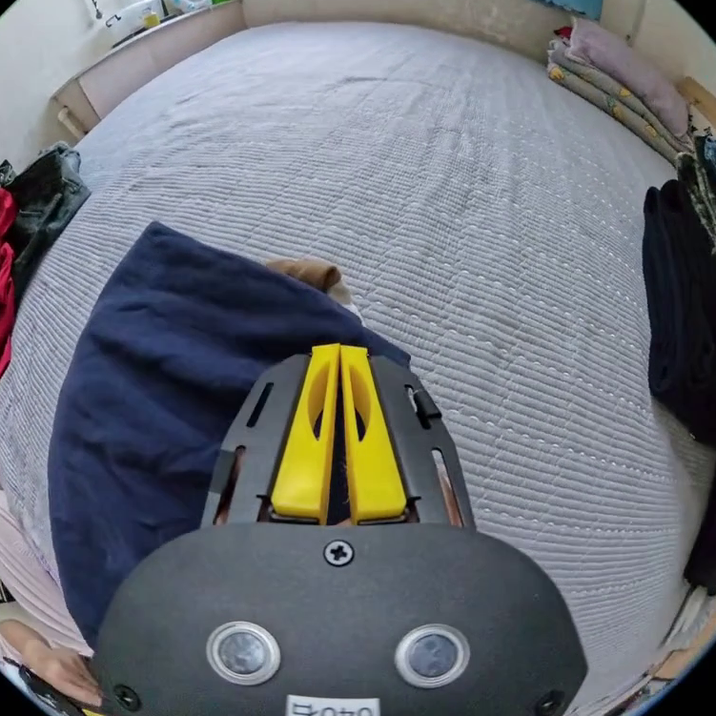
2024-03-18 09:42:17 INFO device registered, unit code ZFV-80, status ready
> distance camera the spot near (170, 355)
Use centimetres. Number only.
16.6
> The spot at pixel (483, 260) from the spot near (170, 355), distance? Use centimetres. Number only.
29.3
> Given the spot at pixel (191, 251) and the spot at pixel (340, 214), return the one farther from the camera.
spot at pixel (340, 214)
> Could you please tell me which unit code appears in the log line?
The unit code in the log line is ZFV-80.
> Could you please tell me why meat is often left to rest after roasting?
Resting helps the meat keep more of its juices when it is sliced.
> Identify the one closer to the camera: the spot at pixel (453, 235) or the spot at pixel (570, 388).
spot at pixel (570, 388)
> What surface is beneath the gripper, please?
It is a bed with a pale grey, quilted cover.
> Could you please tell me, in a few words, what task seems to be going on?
Folding or sorting clothes
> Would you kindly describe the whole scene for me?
A dark gripper with yellow jaw tips is held over a bed with a pale, quilted cover, next to a navy blue piece of fabric. Dark and red fabric items lie along the left edge, and more dark fabric is on the right. Some folded bedding is stacked in the far right corner, and part of a person's hand shows at the lower left.
